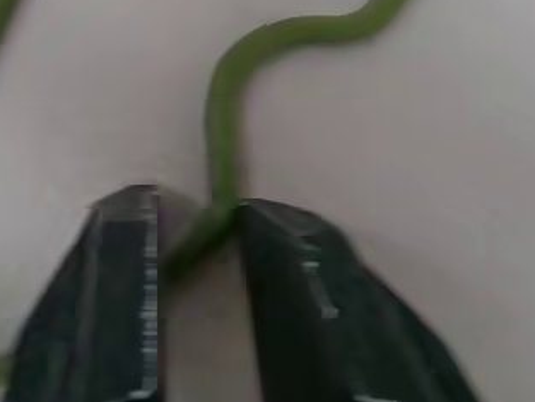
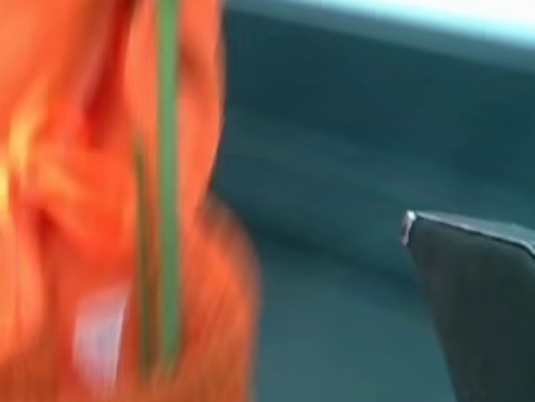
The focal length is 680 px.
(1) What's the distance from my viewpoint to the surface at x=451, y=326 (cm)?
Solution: 9.9
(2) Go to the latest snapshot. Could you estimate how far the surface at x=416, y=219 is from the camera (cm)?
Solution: 11.1
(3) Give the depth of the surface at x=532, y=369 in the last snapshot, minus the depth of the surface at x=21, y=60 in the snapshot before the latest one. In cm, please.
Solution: -2.6
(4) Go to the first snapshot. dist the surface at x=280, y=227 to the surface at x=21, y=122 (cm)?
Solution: 4.9
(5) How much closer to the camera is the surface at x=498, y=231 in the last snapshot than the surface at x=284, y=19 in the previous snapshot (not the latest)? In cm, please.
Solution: 2.2
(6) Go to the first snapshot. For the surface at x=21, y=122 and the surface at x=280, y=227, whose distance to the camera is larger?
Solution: surface at x=21, y=122
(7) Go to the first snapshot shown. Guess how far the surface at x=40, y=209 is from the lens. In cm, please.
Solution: 10.3
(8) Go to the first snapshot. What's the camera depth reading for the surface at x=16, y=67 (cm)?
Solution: 10.6
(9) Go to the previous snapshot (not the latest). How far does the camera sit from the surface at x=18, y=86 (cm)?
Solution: 10.6
